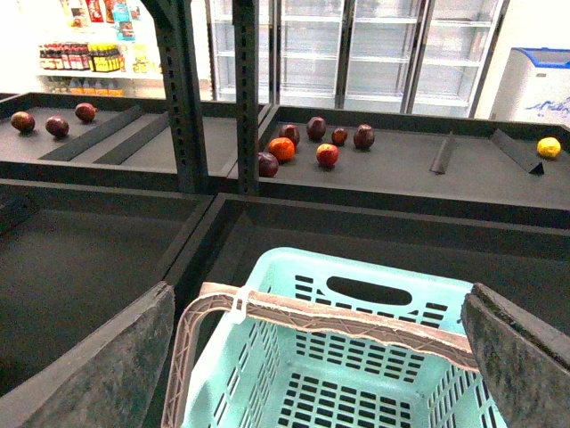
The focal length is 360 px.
The apple near <329, 156> from the maroon fruit near <268, 164>, distance? I need it in cm. No need to be exact. Return JSON.
=> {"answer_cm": 27}
How far is the apple near <329, 156> from me, looking through this camera? I need it in cm. No need to be exact. Return JSON.
=> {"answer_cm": 122}
What depth would a depth sensor at the camera report for the orange fruit near <282, 148>? I need it in cm. No need to be exact. Return JSON.
=> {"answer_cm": 118}
For the point at <387, 390> and the maroon fruit near <268, 164>, whose distance to the camera is larger? Return JSON.
=> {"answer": "maroon fruit near <268, 164>"}
Depth estimate for the point at <451, 410>, please. I need it in cm. No need to be exact. Return JSON.
=> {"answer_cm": 42}
distance camera the point at <346, 159>
I need it in cm. No need to be exact. Return JSON.
=> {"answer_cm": 131}
Depth reading at the point at <27, 199>? I need it in cm. No need to be exact. Return JSON.
=> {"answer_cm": 90}
distance the point at <87, 387> and the orange fruit near <282, 148>
I need it in cm. No need to be exact. Return JSON.
=> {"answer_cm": 115}
